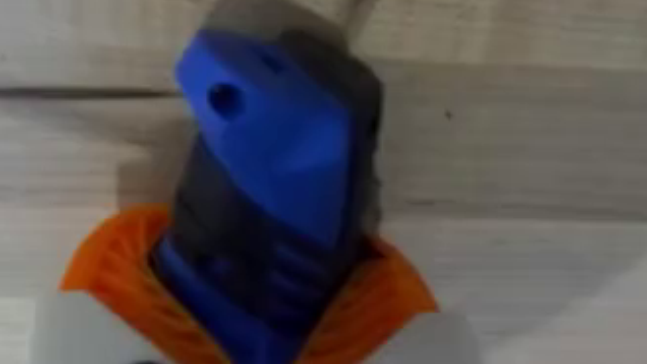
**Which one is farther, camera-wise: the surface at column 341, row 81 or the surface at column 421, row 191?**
The more distant is the surface at column 421, row 191.

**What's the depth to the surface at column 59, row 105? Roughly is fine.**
Estimated at 168 mm.

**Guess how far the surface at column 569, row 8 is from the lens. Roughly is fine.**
Roughly 168 mm.

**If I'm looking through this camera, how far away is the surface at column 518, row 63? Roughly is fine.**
175 mm.

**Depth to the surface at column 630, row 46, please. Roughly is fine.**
The camera is 175 mm from the surface at column 630, row 46.

